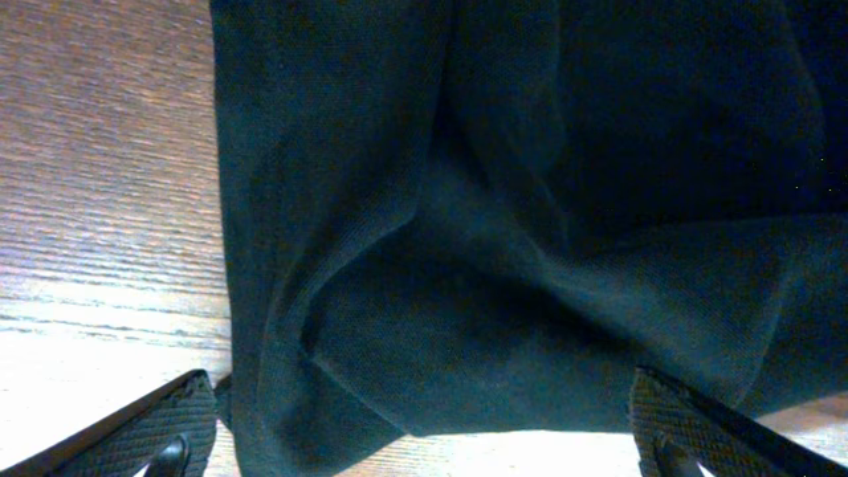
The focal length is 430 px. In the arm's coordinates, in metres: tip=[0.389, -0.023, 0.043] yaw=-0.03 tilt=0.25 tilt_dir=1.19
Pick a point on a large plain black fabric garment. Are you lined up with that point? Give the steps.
Large plain black fabric garment: pixel (534, 179)
Where the gripper would land: (410, 312)
Gap right in the picture ≈ 0.040 m
Gap up in the picture ≈ 0.042 m
Picture right, in the arm's axes = (cos(yaw), sin(yaw)) = (cos(-0.03), sin(-0.03)) = (1.000, -0.030)
Picture up, in the arm's axes = (-sin(yaw), cos(yaw)) = (0.030, 1.000)
Move = gap right × picture right + gap up × picture up = 0.040 × (1.000, -0.030) + 0.042 × (0.030, 1.000) = (0.041, 0.041) m
Target = tip + move = (0.389, -0.023) + (0.041, 0.041) = (0.430, 0.018) m
Distance to move = √(0.041² + 0.041²) = 0.058 m
Lined up (within 0.02 m)? 0.058 ≥ 0.02, so no
